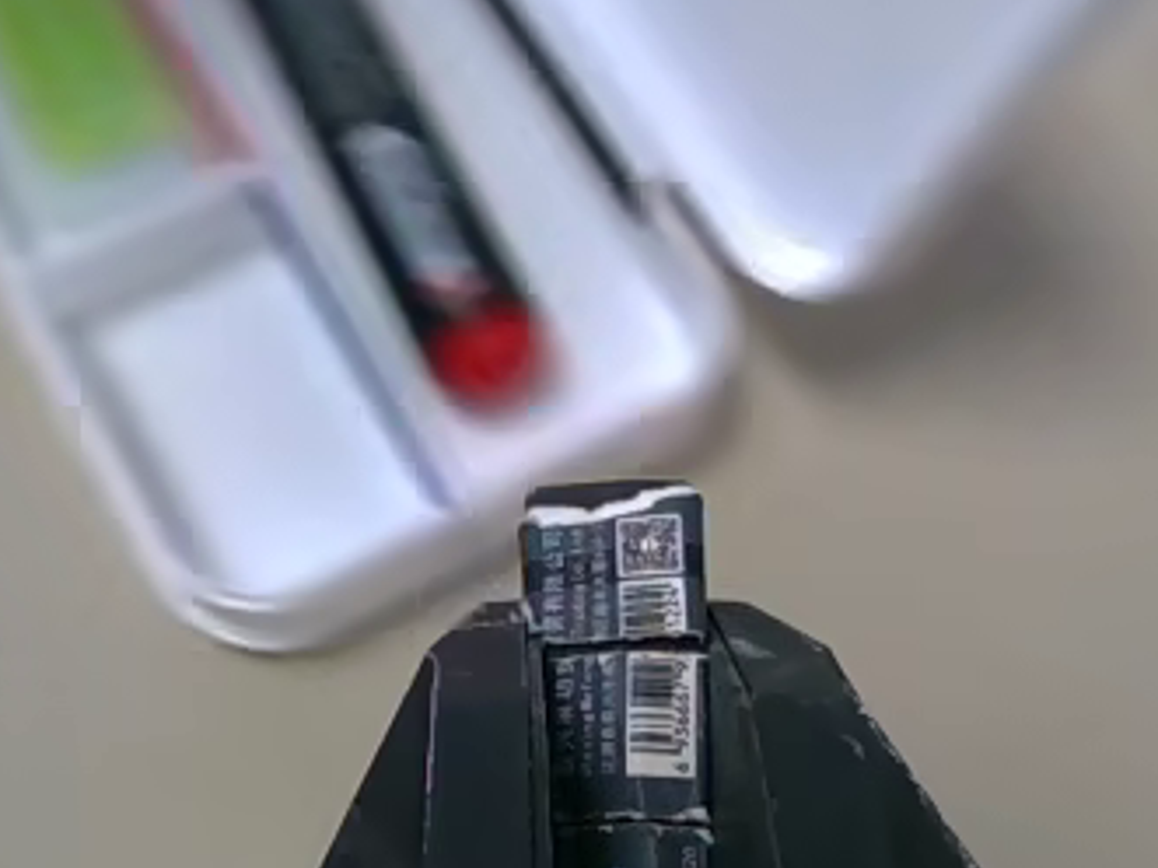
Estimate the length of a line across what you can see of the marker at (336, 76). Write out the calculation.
Physical size ≈ 1.4 cm
Edge pixels: (299, 96), (385, 50)
Size in pixels = √((385 - 299)² + (96 - 50)²) = 98 px
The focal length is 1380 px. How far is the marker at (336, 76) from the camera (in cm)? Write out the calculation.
Depth = focal length · physical size / size in pixels = 1380 · 1.4 / 98 = 19.7 cm
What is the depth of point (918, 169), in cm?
16.0
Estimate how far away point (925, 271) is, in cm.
20.9
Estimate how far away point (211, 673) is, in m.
0.185
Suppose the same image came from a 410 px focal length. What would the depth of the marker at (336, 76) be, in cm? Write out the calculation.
Depth = focal length · physical size / size in pixels = 410 · 1.4 / 98 = 5.9 cm
